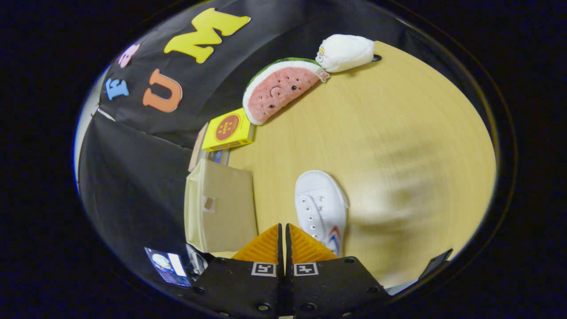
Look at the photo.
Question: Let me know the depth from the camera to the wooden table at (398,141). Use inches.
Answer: Approximately 7.1 inches.

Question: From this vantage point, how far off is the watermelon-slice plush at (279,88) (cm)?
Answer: Approximately 33.3 centimeters.

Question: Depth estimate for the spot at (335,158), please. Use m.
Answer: Approximately 0.257 meters.

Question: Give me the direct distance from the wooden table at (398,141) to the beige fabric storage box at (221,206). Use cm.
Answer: Approximately 37.6 centimeters.

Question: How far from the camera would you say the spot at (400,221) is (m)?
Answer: Approximately 0.138 meters.

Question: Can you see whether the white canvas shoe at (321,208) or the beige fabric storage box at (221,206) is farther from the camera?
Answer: The beige fabric storage box.

